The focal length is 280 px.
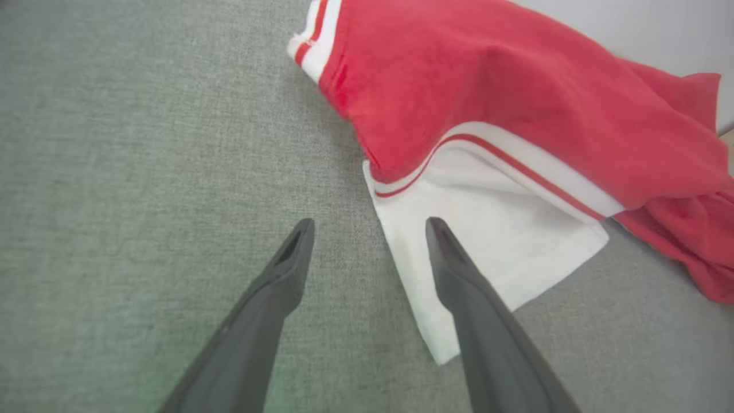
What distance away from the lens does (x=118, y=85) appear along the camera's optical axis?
4.65 inches

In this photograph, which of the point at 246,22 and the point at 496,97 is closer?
the point at 496,97

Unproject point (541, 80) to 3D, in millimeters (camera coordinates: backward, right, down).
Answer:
(-109, 70, -56)

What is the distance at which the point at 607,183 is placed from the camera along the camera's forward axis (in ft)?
0.41

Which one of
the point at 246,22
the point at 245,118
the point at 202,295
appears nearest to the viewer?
the point at 202,295

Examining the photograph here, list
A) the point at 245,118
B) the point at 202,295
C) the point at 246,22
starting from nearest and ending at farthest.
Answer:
the point at 202,295, the point at 245,118, the point at 246,22

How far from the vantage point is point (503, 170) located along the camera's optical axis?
136 mm

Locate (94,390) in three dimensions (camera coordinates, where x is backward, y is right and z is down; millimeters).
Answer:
(-83, -87, 55)

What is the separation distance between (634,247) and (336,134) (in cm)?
21.6

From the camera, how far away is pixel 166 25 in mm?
140

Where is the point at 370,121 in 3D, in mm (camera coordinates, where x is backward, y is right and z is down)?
(-109, 1, -38)

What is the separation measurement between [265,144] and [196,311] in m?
0.07

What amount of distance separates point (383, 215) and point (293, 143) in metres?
0.06

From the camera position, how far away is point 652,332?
0.545 feet

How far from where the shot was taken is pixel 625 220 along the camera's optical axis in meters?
0.18

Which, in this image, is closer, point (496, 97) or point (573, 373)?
point (496, 97)

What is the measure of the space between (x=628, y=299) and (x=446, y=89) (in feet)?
0.58

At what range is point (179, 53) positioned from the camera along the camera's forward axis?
134 mm

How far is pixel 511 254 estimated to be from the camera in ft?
0.48

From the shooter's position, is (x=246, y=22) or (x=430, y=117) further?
(x=246, y=22)

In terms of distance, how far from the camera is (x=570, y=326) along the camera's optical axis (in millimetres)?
146

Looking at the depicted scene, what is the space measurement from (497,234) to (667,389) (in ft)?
0.48

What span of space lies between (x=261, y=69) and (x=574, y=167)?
0.16 metres
